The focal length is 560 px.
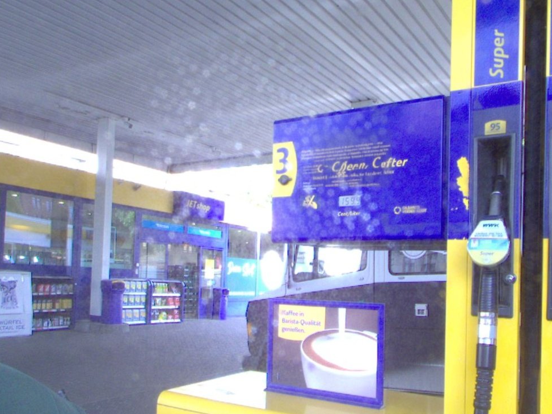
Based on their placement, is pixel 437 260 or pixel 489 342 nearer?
pixel 437 260

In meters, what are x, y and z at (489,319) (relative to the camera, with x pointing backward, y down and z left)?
(-4.92, 0.97, -1.95)

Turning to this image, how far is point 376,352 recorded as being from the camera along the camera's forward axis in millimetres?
5498

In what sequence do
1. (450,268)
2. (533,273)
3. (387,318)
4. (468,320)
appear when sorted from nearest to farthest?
(533,273) < (450,268) < (468,320) < (387,318)

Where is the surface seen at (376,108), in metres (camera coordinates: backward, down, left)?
(-1.37, -0.22, -0.25)

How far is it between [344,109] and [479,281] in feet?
1.79

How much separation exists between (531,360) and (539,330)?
0.85 feet

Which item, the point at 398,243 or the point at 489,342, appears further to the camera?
the point at 489,342

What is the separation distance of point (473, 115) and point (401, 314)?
175 inches

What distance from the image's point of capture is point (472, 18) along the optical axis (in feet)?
4.01

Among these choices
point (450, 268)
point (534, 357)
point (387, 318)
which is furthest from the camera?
point (387, 318)

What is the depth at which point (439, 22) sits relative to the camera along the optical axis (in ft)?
4.03

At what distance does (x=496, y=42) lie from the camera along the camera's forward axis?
121 cm

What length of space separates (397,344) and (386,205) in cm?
443

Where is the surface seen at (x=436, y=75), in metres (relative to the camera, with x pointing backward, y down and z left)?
(-1.22, -0.26, -0.35)

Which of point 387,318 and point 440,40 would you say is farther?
point 387,318

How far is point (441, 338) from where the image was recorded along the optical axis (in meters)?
5.12

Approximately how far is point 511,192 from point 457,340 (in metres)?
4.05

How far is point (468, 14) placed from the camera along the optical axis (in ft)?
4.00

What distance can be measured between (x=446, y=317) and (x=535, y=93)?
4118 millimetres

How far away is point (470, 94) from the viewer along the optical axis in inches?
46.5

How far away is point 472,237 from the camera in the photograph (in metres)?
1.17

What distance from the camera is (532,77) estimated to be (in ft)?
4.48
